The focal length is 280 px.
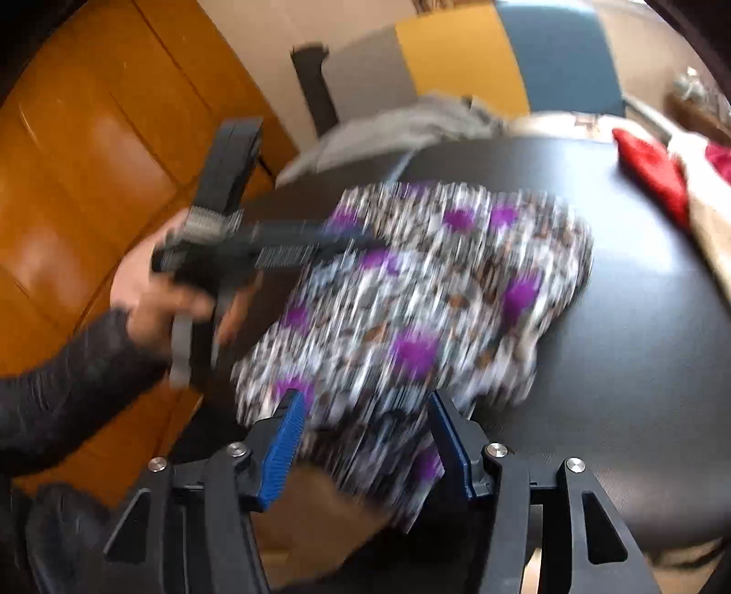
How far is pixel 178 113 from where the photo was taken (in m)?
0.813

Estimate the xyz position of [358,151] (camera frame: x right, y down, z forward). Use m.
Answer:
(-0.015, -0.524, 0.813)

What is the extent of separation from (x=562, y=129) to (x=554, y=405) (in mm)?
767

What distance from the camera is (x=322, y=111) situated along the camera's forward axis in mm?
1025

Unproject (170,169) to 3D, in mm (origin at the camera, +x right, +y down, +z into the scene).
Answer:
(-806, -598, 861)

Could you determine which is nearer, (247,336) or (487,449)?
(487,449)

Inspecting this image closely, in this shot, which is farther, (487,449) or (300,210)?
(300,210)

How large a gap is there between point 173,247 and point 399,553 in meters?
0.270

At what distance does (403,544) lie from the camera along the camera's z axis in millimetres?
143

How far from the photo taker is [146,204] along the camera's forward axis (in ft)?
2.638

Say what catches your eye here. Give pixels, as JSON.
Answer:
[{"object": "garment", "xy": [434, 283]}]

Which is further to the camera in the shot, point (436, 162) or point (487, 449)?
point (436, 162)

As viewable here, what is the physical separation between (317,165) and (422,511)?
3.245 feet

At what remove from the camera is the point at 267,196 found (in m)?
0.764

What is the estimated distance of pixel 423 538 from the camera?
141 millimetres

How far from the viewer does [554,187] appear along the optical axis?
271mm

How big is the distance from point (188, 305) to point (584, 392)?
0.985 feet

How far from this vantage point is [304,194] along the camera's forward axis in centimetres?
60.8
